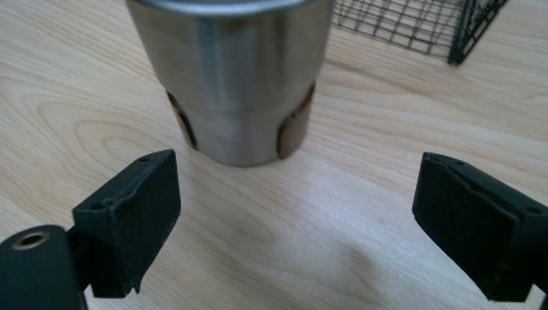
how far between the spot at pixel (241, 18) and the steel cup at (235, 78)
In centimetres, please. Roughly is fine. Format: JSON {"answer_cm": 2}
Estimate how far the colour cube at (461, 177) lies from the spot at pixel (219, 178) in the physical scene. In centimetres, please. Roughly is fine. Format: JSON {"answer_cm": null}
